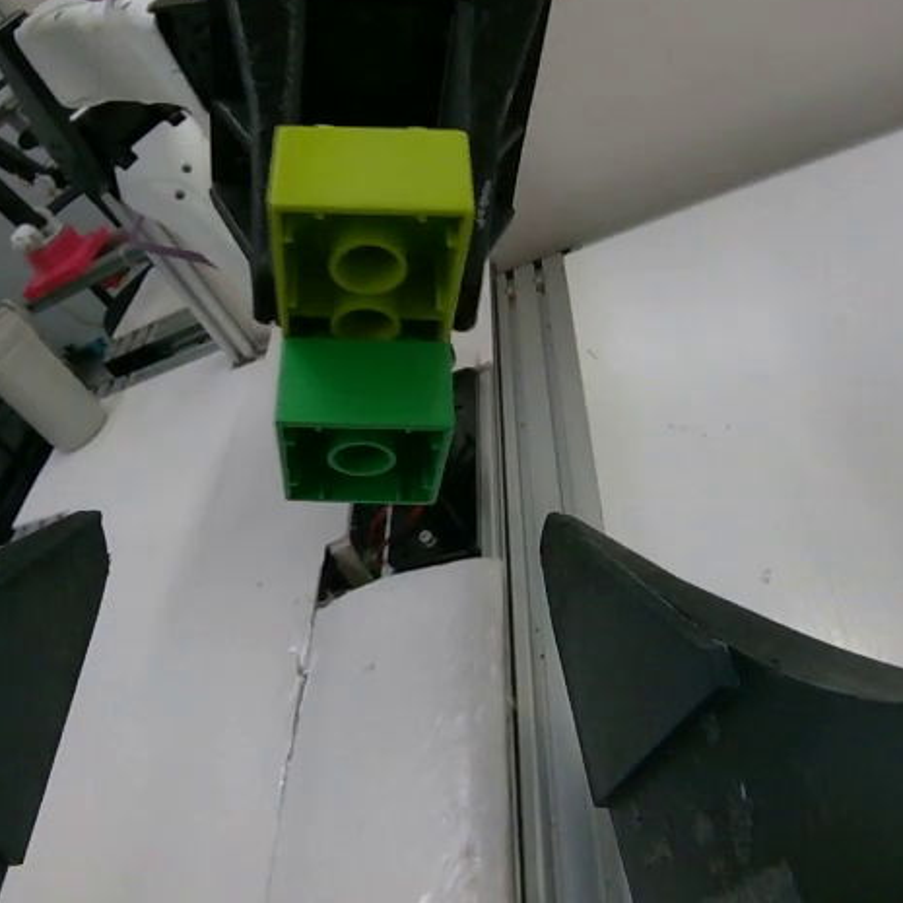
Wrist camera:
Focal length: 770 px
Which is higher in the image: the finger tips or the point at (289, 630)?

the finger tips

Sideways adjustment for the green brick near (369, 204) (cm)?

0.9 cm right

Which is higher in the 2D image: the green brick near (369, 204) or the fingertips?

the green brick near (369, 204)

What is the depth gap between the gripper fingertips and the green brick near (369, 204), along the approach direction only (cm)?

2.2 cm

